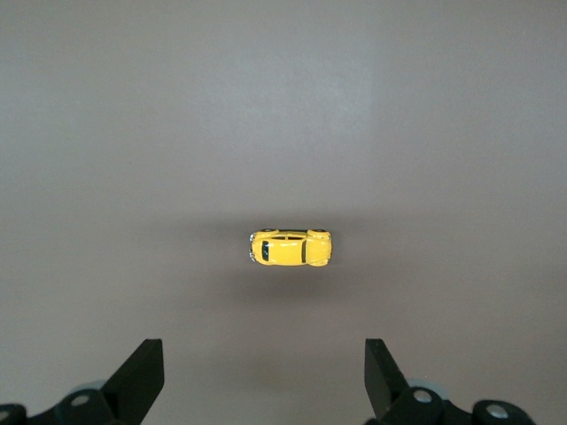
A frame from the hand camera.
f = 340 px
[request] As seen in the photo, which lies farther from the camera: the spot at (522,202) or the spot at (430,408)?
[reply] the spot at (522,202)
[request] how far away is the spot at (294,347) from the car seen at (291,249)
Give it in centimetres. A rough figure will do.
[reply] 16 centimeters
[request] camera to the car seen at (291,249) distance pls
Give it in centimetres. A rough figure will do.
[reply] 44 centimeters
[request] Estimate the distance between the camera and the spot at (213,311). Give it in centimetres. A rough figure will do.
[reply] 49 centimeters
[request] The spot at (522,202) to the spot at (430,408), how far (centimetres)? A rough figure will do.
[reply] 46 centimeters
